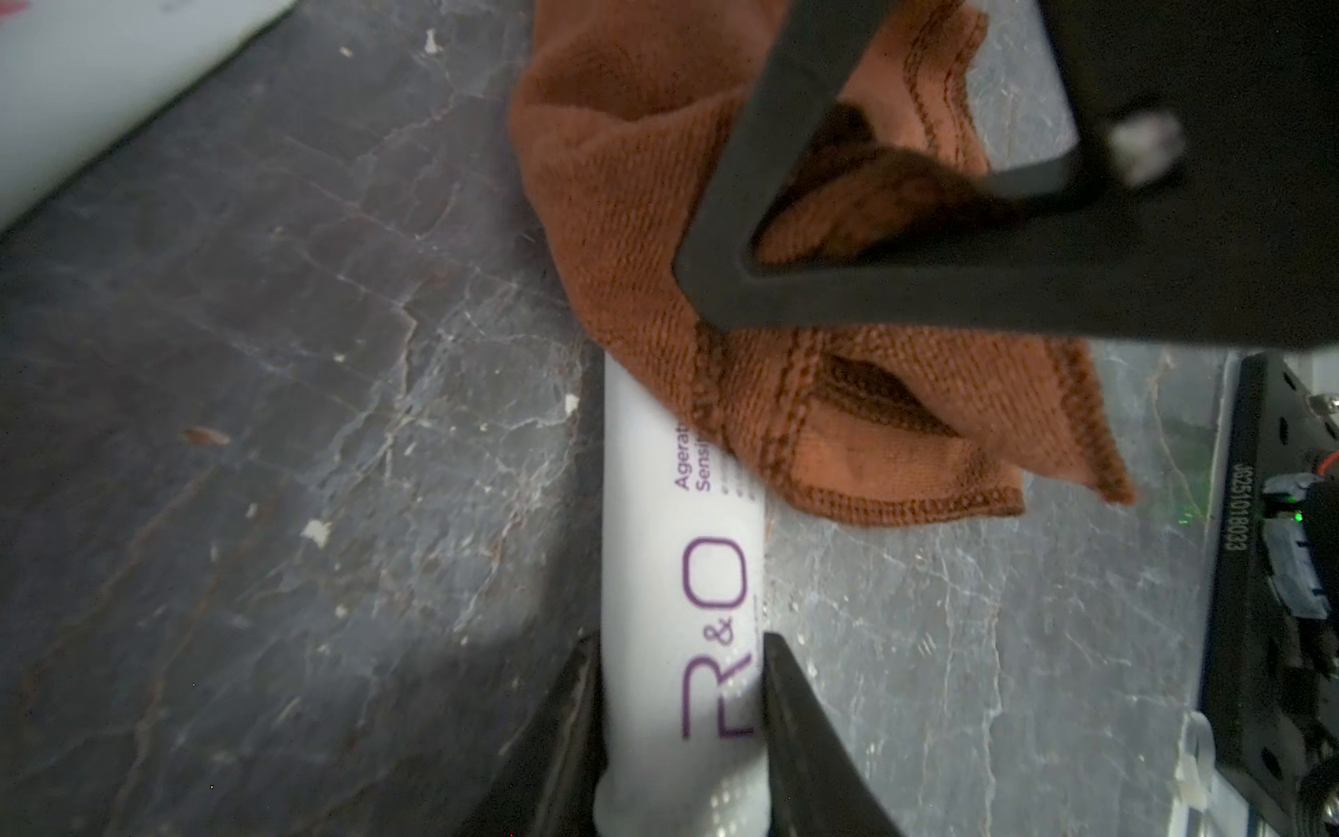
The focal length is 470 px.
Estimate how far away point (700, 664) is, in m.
0.078
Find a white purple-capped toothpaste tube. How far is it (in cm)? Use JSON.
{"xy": [681, 597], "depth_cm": 8.2}
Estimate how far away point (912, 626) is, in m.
0.130
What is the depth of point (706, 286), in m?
0.085
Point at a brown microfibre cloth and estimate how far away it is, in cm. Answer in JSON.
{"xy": [611, 106], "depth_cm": 10.1}
